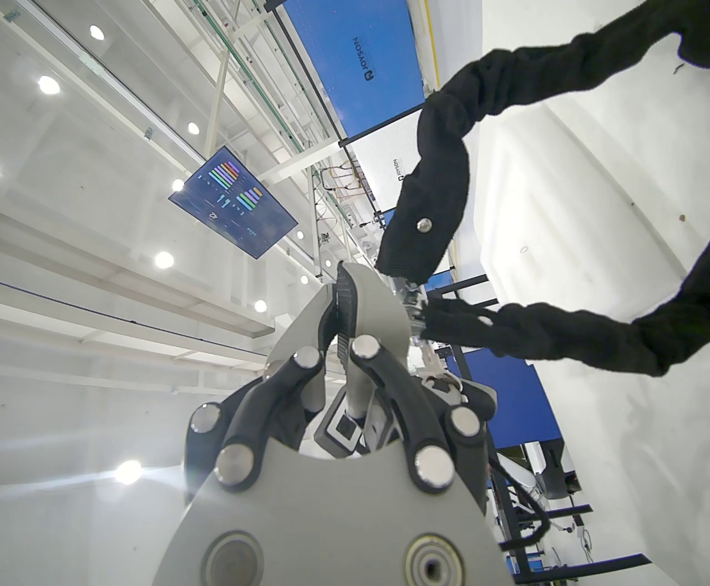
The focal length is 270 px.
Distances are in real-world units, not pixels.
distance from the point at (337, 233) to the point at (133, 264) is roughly 3.91 metres
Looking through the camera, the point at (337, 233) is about 6.13 metres away.
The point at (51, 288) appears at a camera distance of 2.72 metres.
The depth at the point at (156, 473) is 3.24 metres.
